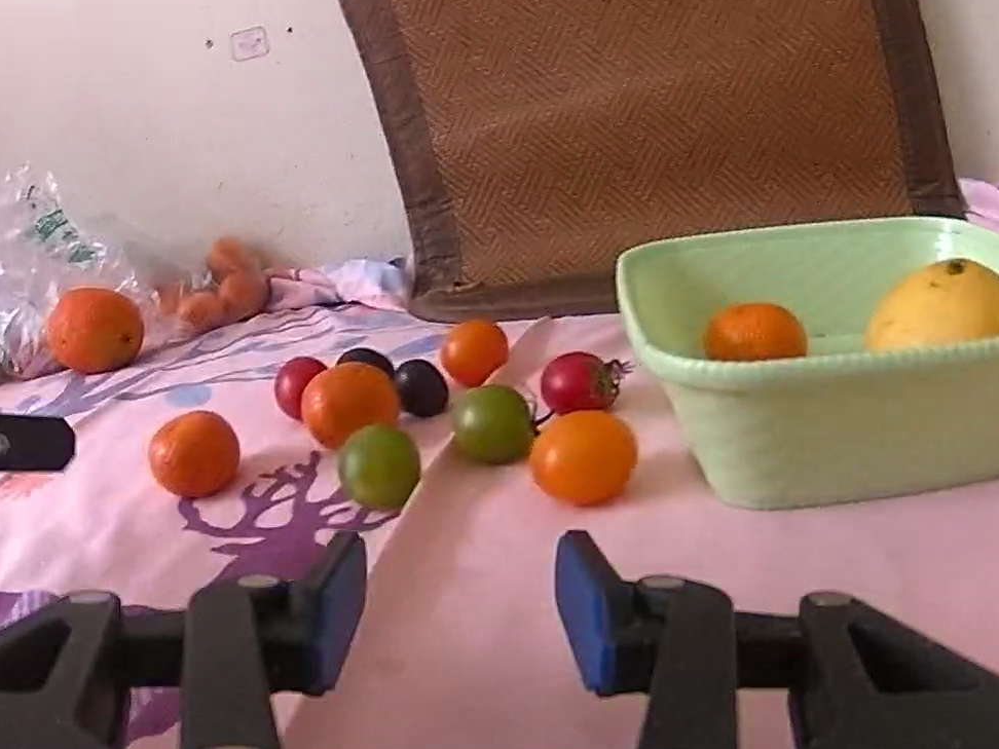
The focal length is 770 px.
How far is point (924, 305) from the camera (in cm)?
20.4
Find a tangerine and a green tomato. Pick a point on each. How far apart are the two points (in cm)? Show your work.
Tangerine: at (197, 447), depth ≈ 28.7 cm
Green tomato: at (380, 466), depth ≈ 25.5 cm
Offset in the image plane ≈ 7.5 cm
Depth offset = 28.7 − 25.5 = 3.2 cm
Straight-line distance = √(offset in the image plane² + depth offset²) = √(7.5² + 3.2²) = 8.2 cm
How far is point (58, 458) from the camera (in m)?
0.22
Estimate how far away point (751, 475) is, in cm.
20.8
